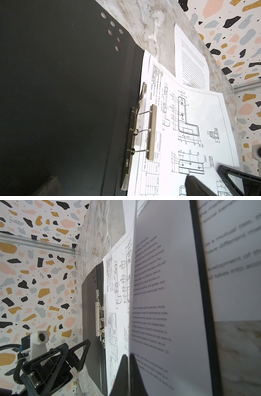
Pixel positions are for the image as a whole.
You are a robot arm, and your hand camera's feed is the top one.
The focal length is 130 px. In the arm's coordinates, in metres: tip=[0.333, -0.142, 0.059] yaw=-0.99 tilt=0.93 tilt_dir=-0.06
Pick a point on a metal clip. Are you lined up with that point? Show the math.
Metal clip: pixel (151, 131)
Going straight down, the gripper lands at: (94, 175)
Gap right in the picture ~ 0.068 m
Gap up in the picture ~ 0.044 m
Picture right, in the arm's axes = (cos(yaw), sin(yaw)) = (cos(-0.99), sin(-0.99)) = (0.549, -0.836)
Picture up, in the arm's axes = (-sin(yaw), cos(yaw)) = (0.836, 0.549)
Move = gap right * picture right + gap up * picture up = 0.068 * (0.549, -0.836) + 0.044 * (0.836, 0.549) = (0.074, -0.033) m
Goal = tip + move = (0.333, -0.142) + (0.074, -0.033) = (0.407, -0.175) m
Distance to move = sqrt(0.074**2 + (-0.033)**2) = 0.081 m
Lined up (within 0.02 m)? 0.081 >= 0.02, so no
